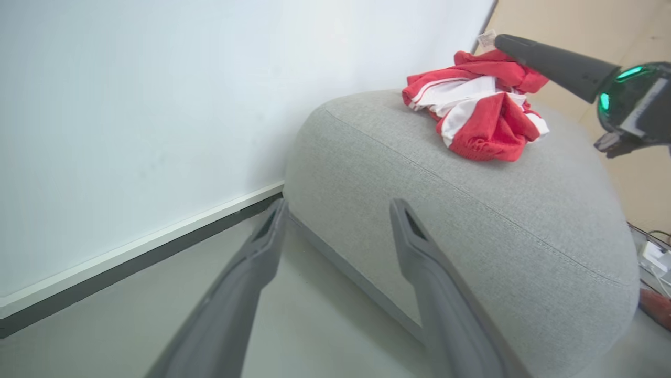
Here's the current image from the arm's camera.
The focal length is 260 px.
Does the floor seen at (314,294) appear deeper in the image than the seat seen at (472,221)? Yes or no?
yes
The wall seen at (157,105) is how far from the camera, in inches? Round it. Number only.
13
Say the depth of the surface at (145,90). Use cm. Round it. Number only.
31
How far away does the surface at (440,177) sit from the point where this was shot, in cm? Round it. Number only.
34
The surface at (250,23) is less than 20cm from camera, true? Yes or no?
no
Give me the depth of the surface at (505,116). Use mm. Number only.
337
